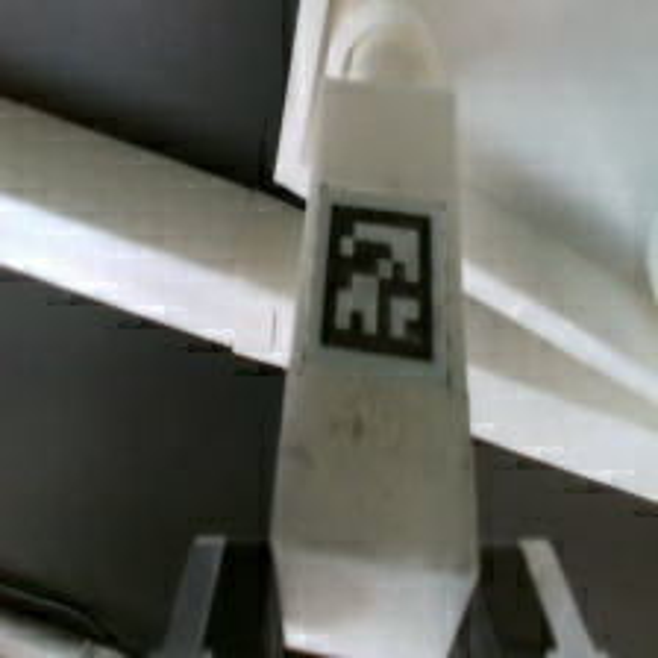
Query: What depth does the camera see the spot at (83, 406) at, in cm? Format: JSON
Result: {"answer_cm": 25.5}
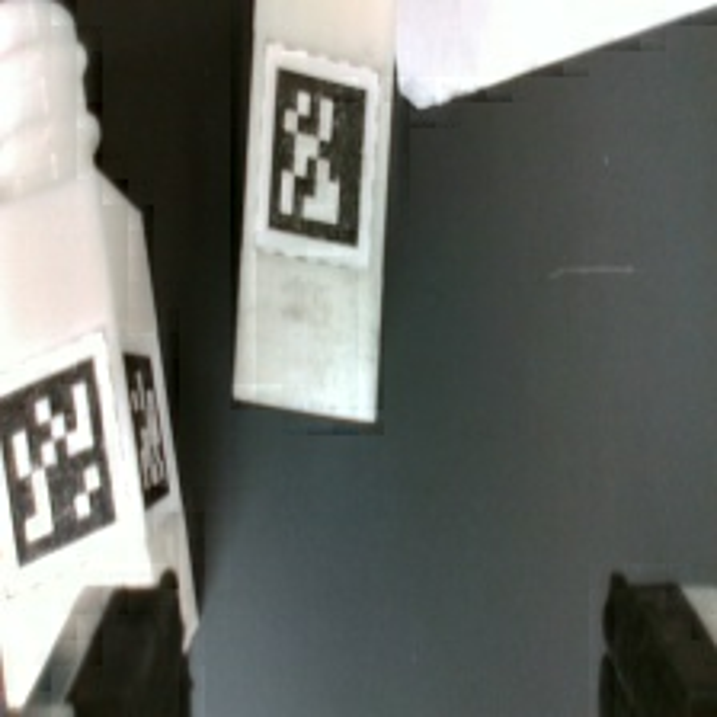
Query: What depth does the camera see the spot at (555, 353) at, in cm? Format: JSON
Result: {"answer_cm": 14.6}
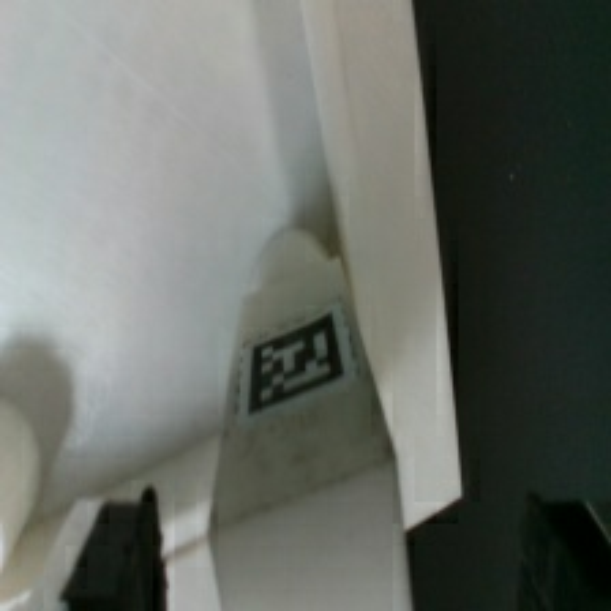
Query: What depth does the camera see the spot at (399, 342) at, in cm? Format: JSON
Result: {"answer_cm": 13.8}
